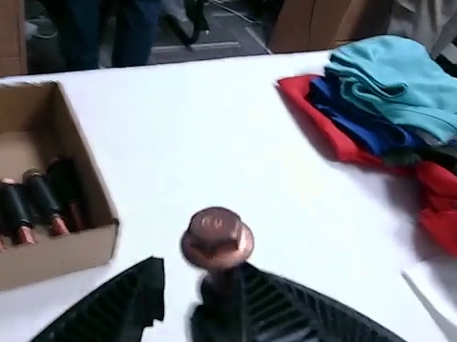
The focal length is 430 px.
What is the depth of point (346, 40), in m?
1.926
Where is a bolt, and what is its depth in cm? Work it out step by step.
Location: (217, 236)
Endpoints: (188, 225), (249, 257)
Size in pixels = √((249 - 188)² + (257 - 225)²) = 69 px
True size ≈ 2.1 cm
Distance from the camera = focal length · true size / size in pixels = 430 · 2.1 / 69 = 13.1 cm
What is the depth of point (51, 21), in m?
1.790
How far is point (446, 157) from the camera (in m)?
0.450
